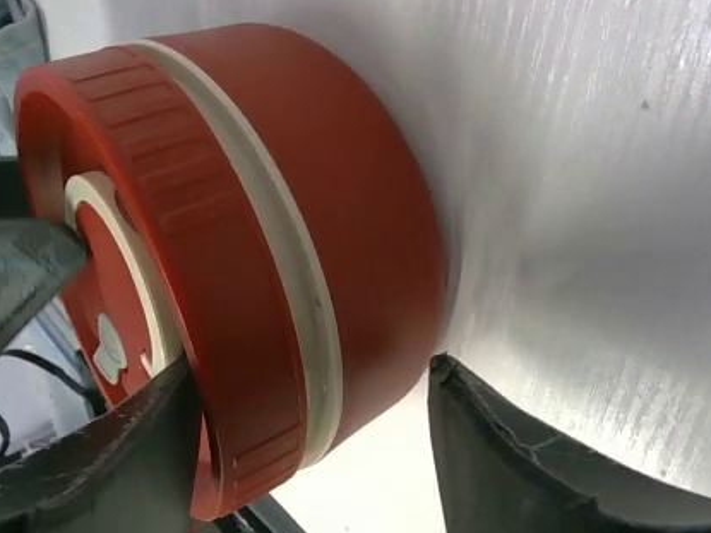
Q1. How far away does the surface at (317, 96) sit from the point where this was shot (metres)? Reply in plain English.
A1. The camera is 0.144 m from the surface at (317, 96).

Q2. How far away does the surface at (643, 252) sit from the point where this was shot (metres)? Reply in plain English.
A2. The camera is 0.121 m from the surface at (643, 252).

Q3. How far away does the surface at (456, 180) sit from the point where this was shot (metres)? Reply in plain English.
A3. The camera is 0.148 m from the surface at (456, 180).

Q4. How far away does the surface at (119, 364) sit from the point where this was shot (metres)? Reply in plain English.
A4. The camera is 0.185 m from the surface at (119, 364).

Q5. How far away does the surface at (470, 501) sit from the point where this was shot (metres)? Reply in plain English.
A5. The camera is 0.106 m from the surface at (470, 501).

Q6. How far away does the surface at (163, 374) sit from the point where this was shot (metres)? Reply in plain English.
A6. The camera is 0.124 m from the surface at (163, 374).

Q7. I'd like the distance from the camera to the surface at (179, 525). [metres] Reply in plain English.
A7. 0.117 m or so.

